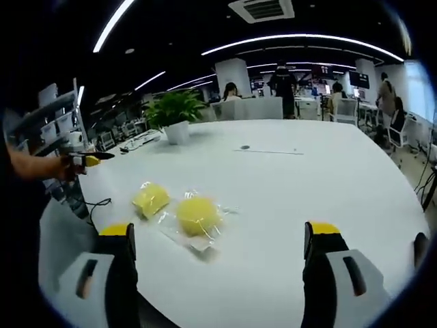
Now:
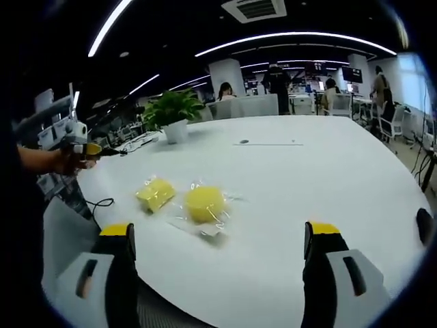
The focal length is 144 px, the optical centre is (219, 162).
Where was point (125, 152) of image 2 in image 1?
[127, 150]
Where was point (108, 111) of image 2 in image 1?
[113, 105]
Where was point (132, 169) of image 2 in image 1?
[132, 169]
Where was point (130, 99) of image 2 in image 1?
[135, 95]
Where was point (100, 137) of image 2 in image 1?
[104, 131]
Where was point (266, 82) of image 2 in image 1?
[273, 83]
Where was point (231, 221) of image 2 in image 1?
[222, 236]
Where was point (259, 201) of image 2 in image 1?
[253, 216]
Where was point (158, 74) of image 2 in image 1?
[164, 71]
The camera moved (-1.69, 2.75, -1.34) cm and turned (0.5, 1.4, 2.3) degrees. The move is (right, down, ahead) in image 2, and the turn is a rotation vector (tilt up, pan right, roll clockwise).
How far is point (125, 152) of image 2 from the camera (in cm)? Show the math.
Match in image 1: (127, 150)
Lens distortion: too large to triangulate
Estimated depth ≈ 98.9 cm
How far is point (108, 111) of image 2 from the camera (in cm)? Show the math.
Match in image 1: (113, 105)
Lens distortion: too large to triangulate
Estimated depth ≈ 406.9 cm
